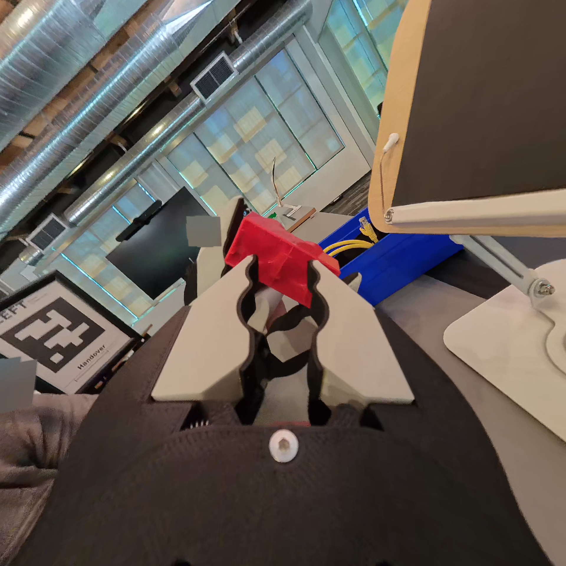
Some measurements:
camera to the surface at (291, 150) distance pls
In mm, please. Approximately 4796 mm
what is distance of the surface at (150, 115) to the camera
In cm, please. Approximately 403.0 cm
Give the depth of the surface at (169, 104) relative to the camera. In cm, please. Approximately 401.9 cm
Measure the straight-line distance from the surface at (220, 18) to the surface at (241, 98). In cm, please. Approximately 189.3 cm
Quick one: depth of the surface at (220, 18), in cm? Approximately 262.3 cm
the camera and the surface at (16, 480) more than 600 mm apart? No
